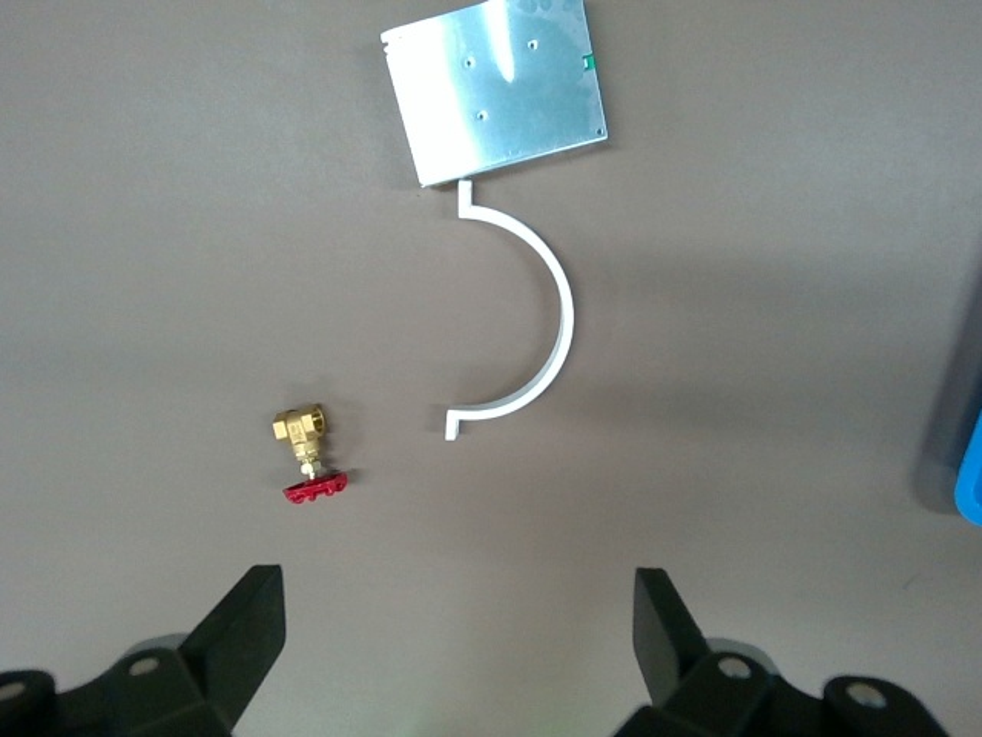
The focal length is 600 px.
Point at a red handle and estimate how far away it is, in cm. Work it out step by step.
Location: (316, 489)
Edge pixels: (286, 496), (346, 481)
Size in pixels = √((346 - 286)² + (496 - 481)²) = 62 px
Physical size ≈ 4.8 cm
Depth = focal length · physical size / size in pixels = 600 · 4.8 / 62 = 46.5 cm
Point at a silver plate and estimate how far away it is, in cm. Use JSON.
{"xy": [494, 88], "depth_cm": 38.8}
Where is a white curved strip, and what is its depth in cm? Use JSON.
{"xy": [566, 323], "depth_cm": 44.5}
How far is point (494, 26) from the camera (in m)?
0.378
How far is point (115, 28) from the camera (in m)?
0.419
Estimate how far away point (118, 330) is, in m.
0.482
